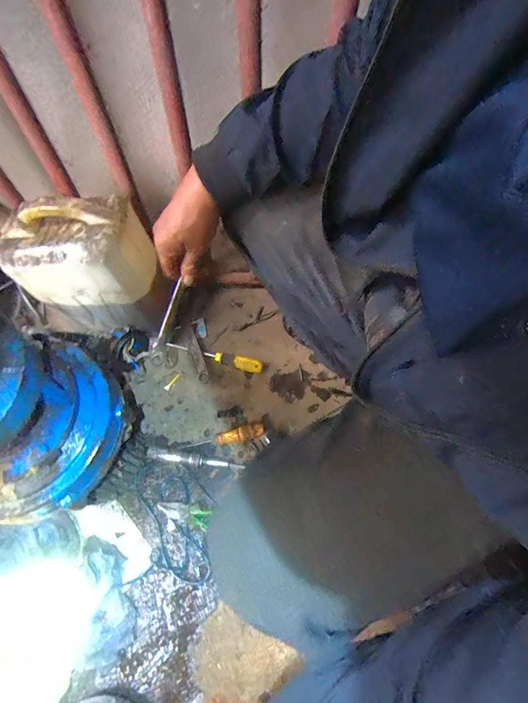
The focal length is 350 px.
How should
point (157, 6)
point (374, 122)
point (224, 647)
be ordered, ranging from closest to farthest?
point (374, 122)
point (157, 6)
point (224, 647)

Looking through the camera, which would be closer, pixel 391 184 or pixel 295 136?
pixel 391 184

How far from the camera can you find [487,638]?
0.17 meters

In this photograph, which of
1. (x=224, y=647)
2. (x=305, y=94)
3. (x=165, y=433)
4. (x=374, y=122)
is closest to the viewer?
(x=374, y=122)

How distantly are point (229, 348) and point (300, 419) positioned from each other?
0.24 metres

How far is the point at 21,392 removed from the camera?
0.36 meters

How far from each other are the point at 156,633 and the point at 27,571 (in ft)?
0.82

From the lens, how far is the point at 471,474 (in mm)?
191

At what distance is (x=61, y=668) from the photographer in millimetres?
548

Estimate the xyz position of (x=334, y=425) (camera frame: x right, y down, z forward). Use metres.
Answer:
(0.073, 0.078, 0.363)

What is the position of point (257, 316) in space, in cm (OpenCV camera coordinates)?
(-1.7, -8.6, 87.8)

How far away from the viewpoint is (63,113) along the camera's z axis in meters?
0.69

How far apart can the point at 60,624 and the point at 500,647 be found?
0.70 meters

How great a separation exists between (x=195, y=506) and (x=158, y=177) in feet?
2.45

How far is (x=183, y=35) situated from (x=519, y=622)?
87.3cm

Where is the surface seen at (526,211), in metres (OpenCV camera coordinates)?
(0.125, -0.066, 0.171)

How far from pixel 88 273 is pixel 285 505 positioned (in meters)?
0.52

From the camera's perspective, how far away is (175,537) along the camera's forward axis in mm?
652

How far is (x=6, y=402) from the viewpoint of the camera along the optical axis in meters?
0.35

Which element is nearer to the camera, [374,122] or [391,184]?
[374,122]

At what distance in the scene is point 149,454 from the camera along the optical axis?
27.65 inches

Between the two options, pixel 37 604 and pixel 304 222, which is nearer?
pixel 304 222

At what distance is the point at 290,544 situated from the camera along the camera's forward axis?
0.977 ft
